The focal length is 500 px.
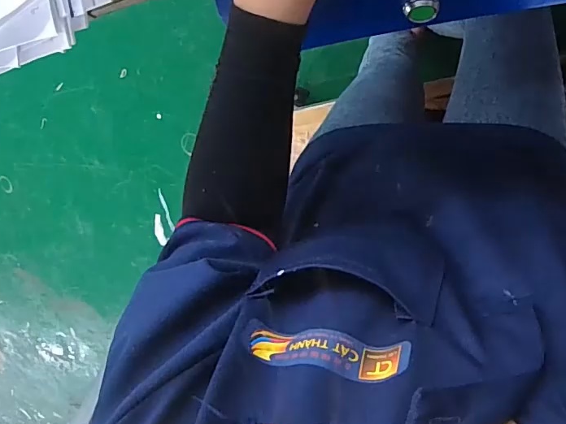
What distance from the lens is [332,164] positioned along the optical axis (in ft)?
1.722

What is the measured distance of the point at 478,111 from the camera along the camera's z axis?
56.8 centimetres

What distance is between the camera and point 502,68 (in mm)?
565

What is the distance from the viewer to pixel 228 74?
1.088 ft

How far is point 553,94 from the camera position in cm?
54.9

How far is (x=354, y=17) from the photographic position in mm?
386

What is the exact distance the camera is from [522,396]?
0.196 meters
